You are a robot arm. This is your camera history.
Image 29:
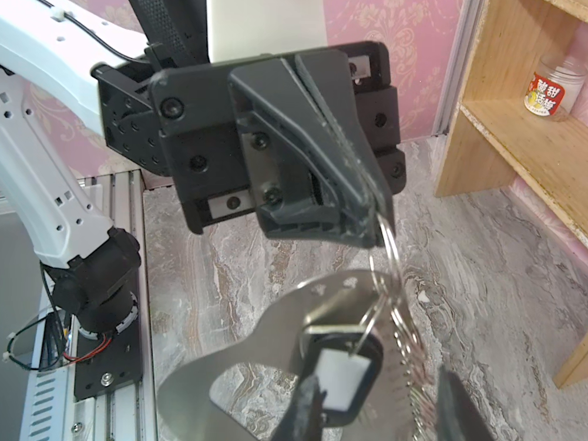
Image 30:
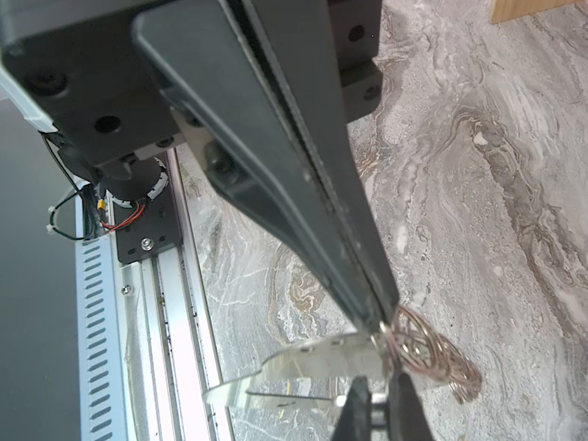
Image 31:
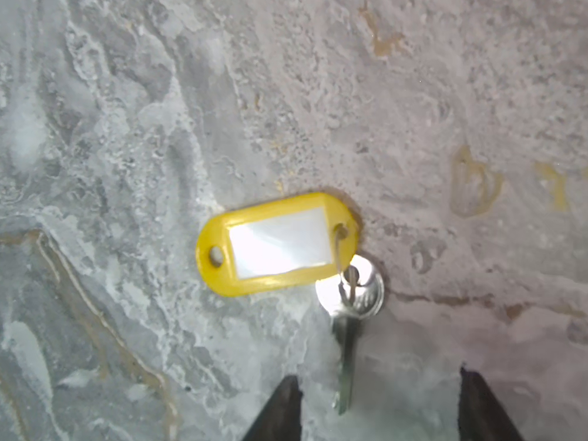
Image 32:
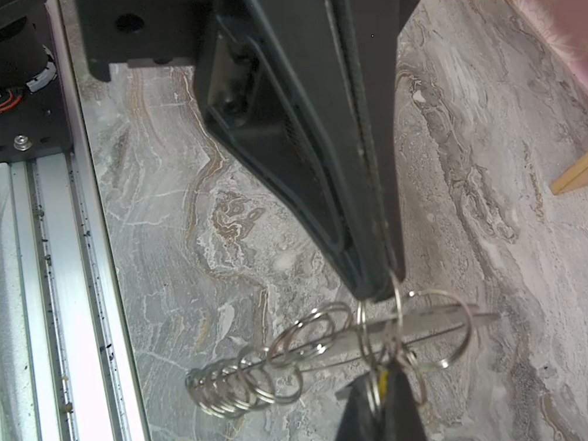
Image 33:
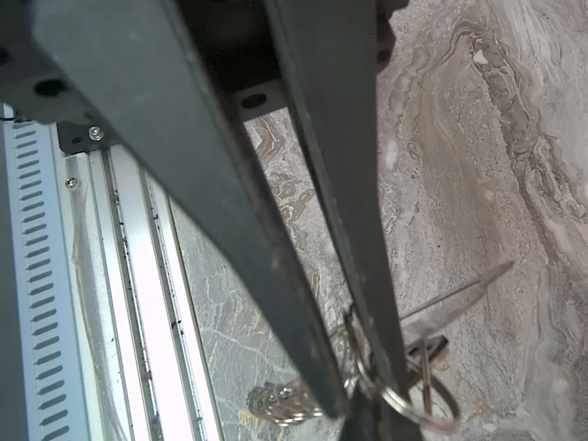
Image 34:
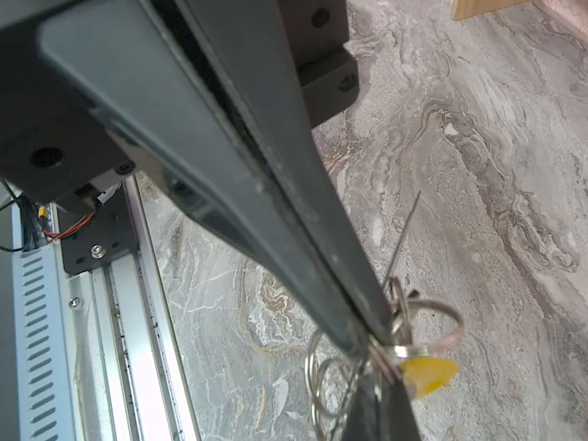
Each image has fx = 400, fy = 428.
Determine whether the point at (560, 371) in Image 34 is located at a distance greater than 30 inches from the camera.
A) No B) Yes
A
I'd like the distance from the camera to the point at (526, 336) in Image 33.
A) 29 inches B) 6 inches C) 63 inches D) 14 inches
D
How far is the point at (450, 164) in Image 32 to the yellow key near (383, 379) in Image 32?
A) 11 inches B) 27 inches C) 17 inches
C
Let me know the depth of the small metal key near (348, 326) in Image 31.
4 inches
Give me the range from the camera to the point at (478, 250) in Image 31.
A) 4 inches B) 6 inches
A
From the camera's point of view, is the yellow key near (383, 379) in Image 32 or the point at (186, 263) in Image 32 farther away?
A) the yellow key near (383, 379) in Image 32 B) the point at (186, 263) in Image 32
B
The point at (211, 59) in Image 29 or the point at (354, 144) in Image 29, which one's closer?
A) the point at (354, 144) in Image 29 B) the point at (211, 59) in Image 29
A
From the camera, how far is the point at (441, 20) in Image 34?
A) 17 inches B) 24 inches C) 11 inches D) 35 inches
B
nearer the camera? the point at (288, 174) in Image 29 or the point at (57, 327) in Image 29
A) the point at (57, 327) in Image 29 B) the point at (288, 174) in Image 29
B
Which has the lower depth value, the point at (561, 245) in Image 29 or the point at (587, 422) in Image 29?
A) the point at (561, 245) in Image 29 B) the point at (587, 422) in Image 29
B
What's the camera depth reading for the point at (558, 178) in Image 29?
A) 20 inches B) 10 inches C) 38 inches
A
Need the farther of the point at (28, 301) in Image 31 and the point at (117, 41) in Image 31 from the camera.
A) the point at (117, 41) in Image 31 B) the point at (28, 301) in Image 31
B
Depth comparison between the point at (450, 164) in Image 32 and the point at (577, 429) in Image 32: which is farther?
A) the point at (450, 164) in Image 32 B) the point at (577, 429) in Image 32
A
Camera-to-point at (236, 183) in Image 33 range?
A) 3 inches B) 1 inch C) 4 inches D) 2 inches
A
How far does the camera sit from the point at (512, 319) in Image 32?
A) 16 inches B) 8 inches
A
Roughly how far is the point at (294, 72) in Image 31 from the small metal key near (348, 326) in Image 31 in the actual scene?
3 inches
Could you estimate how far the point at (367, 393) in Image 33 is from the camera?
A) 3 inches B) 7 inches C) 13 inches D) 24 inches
A
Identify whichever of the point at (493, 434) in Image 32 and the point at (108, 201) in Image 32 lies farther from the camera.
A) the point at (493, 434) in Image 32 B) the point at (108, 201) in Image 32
B
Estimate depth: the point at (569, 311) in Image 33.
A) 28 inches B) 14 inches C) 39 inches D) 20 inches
B
